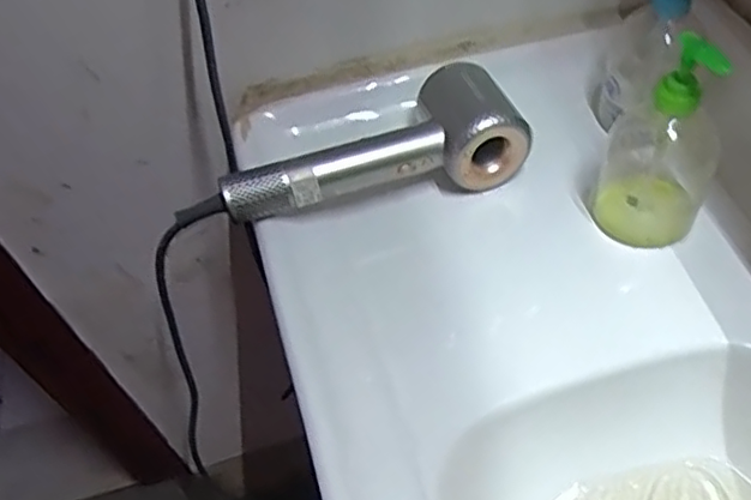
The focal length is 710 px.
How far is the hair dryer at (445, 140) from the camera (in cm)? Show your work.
Edge pixels: (234, 220), (499, 86)
Actual size ≈ 24.3 cm
Size in pixels = √((499 − 234)² + (220 − 86)²) = 297 px
Depth = focal length × actual size ÷ size in pixels = 710 × 24.3 ÷ 297 = 58.1 cm
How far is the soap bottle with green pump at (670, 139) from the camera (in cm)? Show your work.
Edge pixels: (706, 39), (624, 245)
Actual size ≈ 16.8 cm
Size in pixels = √((706 − 624)² + (245 − 39)²) = 222 px
Depth = focal length × actual size ÷ size in pixels = 710 × 16.8 ÷ 222 = 53.7 cm
